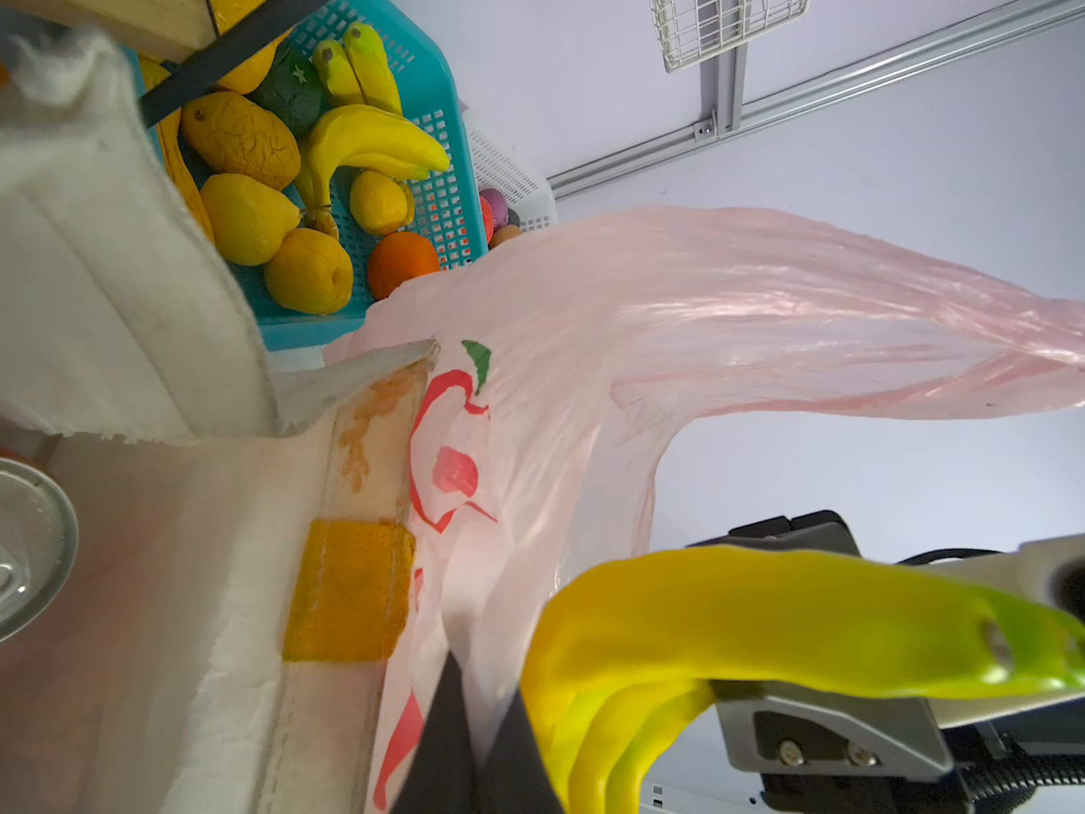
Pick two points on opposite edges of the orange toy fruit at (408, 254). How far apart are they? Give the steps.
Actual size ≈ 7.0 cm
Endpoints: (367, 275), (431, 243)
Size in the image = sqrt((431 - 367)^2 + (275 - 243)^2) = 72 px
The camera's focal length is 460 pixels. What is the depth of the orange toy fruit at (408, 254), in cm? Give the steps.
Depth = focal length * actual size / size in the image = 460 * 7.0 / 72 = 44.7 cm
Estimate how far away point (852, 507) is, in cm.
64.7
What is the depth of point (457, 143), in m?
0.487
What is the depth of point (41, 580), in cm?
14.8
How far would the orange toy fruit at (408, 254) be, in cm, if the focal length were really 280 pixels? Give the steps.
Depth = focal length * actual size / size in the image = 280 * 7.0 / 72 = 27.2 cm
